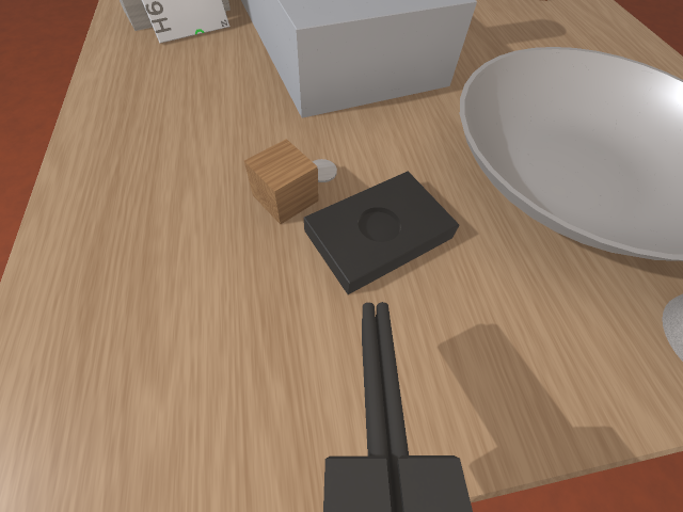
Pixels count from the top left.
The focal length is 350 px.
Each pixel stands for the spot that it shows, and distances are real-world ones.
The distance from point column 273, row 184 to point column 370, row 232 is 57 mm.
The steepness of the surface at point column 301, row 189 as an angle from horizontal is 90 deg.
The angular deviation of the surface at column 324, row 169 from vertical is 90 deg.
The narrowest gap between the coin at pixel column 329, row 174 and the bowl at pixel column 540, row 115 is 78 mm.
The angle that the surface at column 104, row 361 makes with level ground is 0 deg.
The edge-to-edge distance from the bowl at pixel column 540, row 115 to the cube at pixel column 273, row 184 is 83 mm.
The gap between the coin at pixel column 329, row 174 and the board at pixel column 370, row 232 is 26 mm.
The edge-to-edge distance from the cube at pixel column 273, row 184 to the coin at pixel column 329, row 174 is 8 mm.
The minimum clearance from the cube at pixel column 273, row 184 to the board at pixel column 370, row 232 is 12 mm.
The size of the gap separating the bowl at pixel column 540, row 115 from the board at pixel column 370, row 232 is 27 mm.
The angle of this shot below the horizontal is 58 deg.
